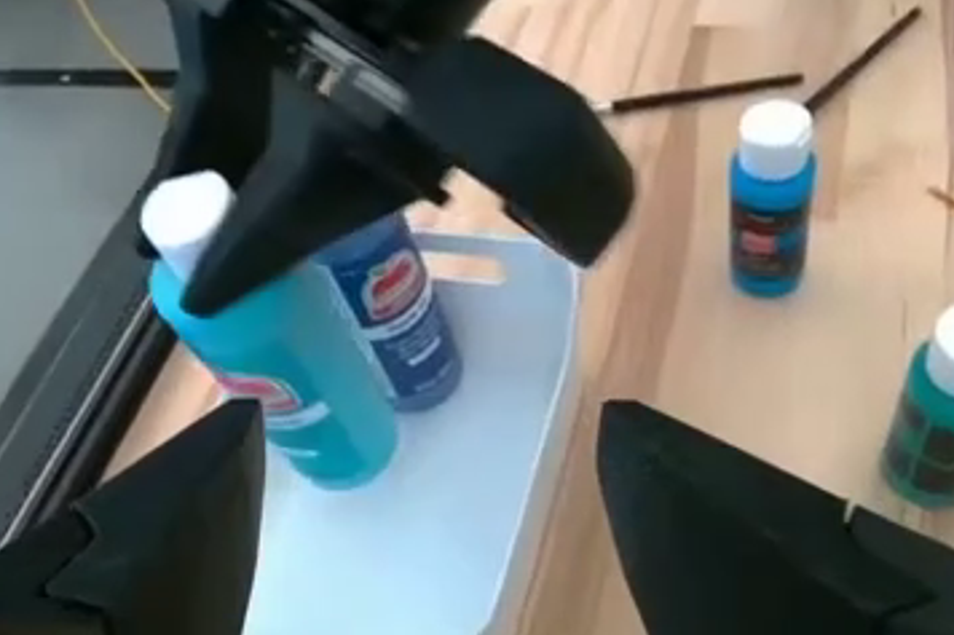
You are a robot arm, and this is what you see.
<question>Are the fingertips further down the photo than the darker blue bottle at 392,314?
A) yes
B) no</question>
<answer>A) yes</answer>
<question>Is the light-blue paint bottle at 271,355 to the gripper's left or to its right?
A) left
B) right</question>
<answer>A) left</answer>
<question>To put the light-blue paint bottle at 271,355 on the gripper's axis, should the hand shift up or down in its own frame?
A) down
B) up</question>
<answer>A) down</answer>
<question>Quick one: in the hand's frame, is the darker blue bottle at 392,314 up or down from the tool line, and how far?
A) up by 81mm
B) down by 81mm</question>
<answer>B) down by 81mm</answer>
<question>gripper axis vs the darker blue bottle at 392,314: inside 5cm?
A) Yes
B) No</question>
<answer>B) No</answer>
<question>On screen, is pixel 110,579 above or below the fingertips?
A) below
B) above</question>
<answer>A) below</answer>
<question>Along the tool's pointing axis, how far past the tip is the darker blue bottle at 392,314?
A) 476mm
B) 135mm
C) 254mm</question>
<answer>C) 254mm</answer>
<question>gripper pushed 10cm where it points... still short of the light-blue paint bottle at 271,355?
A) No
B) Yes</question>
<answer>B) Yes</answer>
